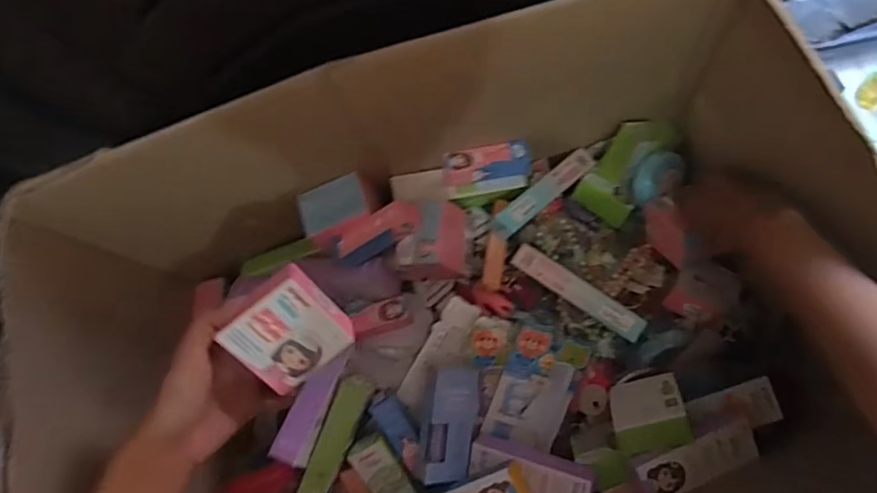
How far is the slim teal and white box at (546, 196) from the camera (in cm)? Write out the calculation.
Edge pixels: (494, 233), (591, 152)
Actual size ≈ 12.4 cm
Apparent size = √((591 − 494)² + (233 − 152)²) = 126 px
Focal length ≈ 570 px
Distance from the camera = focal length × actual size ÷ apparent size = 570 × 12.4 ÷ 126 = 56.1 cm
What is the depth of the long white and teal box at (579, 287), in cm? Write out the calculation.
Edge pixels: (515, 253), (641, 334)
Actual size ≈ 14.0 cm
Apparent size = √((641 − 515)² + (334 − 253)²) = 150 px
Distance from the camera = focal length × actual size ÷ apparent size = 570 × 14.0 ÷ 150 = 53.2 cm
